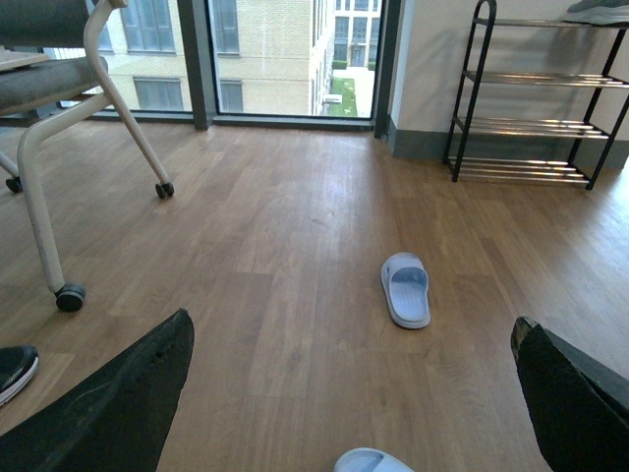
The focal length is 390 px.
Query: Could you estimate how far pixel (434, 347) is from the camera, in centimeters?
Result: around 73.7 cm
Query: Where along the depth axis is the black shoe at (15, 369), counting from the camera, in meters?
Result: around 0.645 m
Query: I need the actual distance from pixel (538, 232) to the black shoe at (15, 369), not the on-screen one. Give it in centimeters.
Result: around 124.0 cm
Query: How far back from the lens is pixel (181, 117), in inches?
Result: around 77.5 in
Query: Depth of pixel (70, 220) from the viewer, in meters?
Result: around 1.114 m
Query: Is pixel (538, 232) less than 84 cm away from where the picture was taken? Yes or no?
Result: no
